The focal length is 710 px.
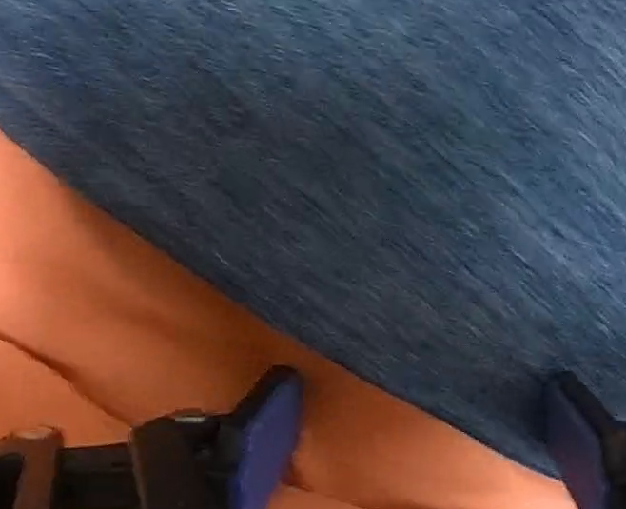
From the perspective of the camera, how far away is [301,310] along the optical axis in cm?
14.3

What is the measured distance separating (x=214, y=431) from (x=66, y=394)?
0.07 metres

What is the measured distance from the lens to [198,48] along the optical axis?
0.13 metres

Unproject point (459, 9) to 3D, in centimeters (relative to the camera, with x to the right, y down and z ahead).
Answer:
(2.7, -4.6, 12.6)

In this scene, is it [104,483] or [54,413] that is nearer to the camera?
[104,483]

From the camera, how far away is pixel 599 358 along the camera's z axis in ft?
0.46

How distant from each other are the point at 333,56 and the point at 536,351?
72 mm

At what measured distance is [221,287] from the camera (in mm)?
144

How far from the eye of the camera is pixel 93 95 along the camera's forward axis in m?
0.14

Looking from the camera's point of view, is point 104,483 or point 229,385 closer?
point 104,483

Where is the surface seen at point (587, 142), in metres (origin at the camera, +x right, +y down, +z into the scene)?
(0.053, -0.022, 0.130)

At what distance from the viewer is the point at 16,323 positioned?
0.490ft

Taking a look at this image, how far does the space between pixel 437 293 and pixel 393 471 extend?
43 mm

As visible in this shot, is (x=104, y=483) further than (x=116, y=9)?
No

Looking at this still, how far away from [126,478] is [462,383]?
0.256 feet

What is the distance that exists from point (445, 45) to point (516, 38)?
0.045 feet

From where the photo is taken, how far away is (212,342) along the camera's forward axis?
0.15m

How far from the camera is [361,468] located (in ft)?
0.49

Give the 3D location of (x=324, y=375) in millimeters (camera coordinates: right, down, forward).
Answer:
(2, 25, 148)

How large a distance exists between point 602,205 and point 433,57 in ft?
0.15

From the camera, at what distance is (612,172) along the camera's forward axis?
131 millimetres
